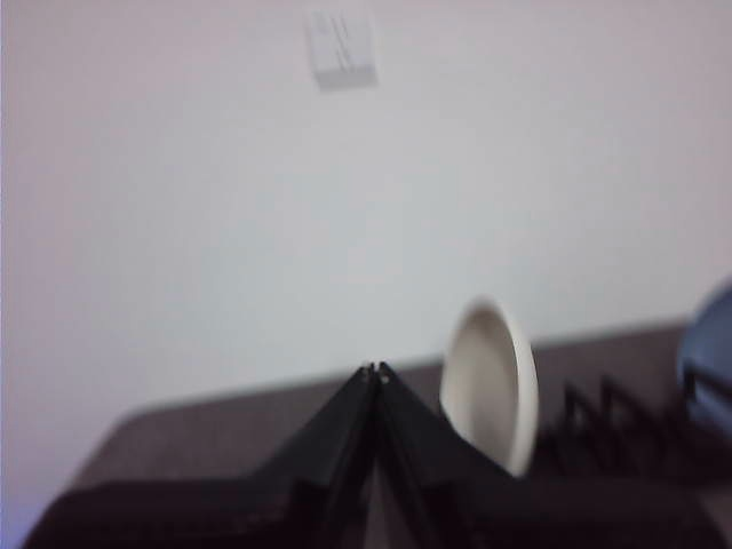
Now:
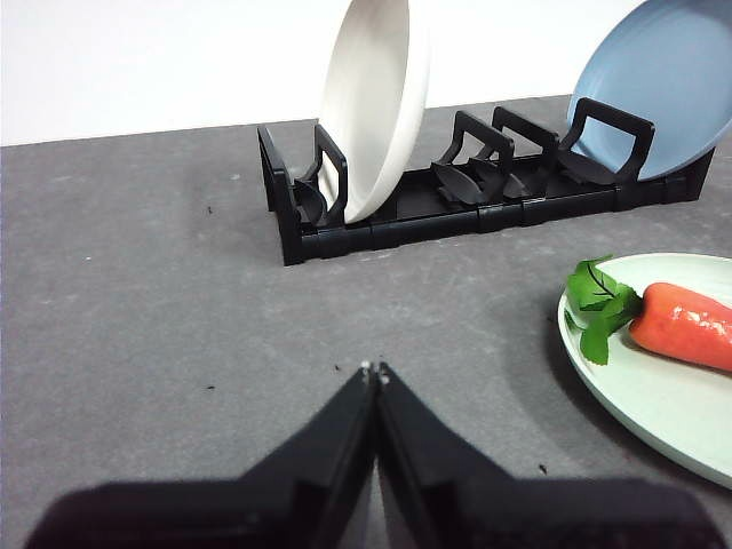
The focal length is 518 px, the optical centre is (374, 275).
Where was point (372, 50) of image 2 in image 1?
[485, 350]
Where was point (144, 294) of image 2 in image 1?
out of view
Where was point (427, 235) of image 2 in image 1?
hidden
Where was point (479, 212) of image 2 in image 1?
hidden
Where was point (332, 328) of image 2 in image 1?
out of view
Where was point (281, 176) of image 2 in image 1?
hidden
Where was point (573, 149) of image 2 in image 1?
[689, 410]
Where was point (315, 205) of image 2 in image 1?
hidden
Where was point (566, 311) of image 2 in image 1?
out of view
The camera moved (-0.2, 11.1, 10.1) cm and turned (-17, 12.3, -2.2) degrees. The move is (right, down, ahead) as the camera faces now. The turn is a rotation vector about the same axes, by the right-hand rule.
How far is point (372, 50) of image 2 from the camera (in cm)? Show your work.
Same point in image 1: (485, 350)
Lens distortion: small
Corrected for the turn = (485, 350) rotated by (17, -12.3, 2.2) degrees = (371, 197)
Disparity in y = 197 - 50 = 147 px
Pixels from centre = 197 - 275 = -78 px
Depth = (focal length · move down - pixels from centre · move ahead) / disparity = (518 · 11.1 - (-78) · 10.1) / 147 = (5749.8 - (-787.8)) / 147 = 6537.6 / 147 = 44.5 cm
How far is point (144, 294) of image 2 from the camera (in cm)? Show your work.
Same point in image 1: out of view, so can't triangulate
Depth ≈ 37.8 cm
